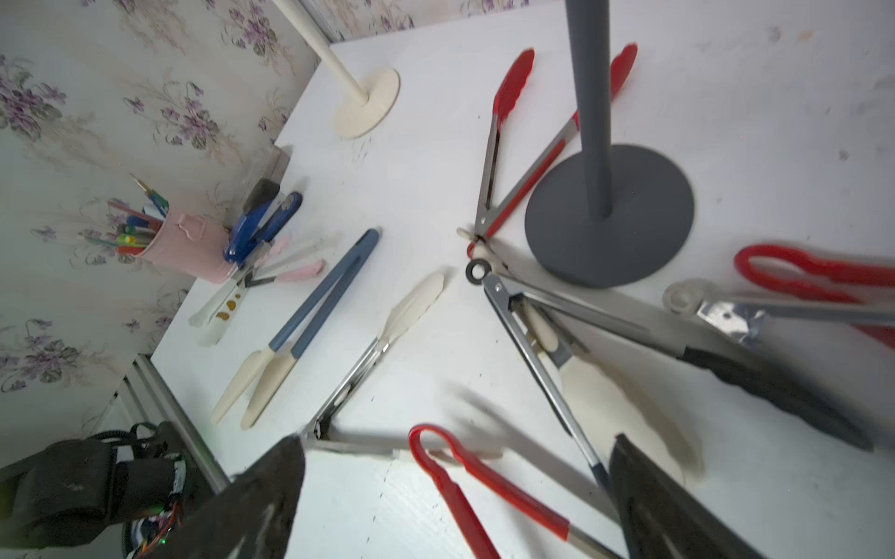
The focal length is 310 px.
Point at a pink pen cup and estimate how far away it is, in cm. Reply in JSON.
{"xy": [188, 245], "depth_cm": 48.9}
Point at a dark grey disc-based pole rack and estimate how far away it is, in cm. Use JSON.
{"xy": [610, 204], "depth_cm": 27.5}
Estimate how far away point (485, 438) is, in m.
0.272
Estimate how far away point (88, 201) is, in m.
0.511
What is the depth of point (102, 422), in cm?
57.6
